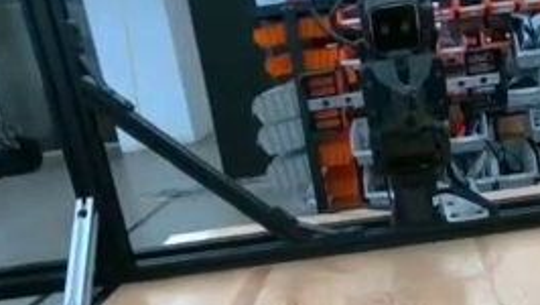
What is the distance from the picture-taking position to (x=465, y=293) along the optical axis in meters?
0.581

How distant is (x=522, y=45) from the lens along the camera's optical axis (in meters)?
2.076

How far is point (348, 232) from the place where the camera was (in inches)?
29.92

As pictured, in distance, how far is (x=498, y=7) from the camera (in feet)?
6.799

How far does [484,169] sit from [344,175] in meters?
0.667

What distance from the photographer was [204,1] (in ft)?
13.890

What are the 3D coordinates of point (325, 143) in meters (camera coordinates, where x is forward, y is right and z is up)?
(2.699, 0.231, 0.035)

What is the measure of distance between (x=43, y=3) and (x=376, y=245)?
17.04 inches

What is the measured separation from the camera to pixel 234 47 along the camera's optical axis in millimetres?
4211

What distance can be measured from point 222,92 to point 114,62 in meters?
0.919

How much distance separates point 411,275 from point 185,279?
27.4 centimetres

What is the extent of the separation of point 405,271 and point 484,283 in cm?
9.5

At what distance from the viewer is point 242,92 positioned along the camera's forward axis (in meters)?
4.218

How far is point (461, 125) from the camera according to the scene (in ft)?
6.992

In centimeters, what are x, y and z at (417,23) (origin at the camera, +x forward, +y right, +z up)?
(59.1, 13.1, 11.4)

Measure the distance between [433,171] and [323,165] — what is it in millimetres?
1966

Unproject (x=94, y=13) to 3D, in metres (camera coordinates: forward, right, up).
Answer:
(4.769, -1.095, 0.881)

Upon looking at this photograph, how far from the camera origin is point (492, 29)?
2.091m
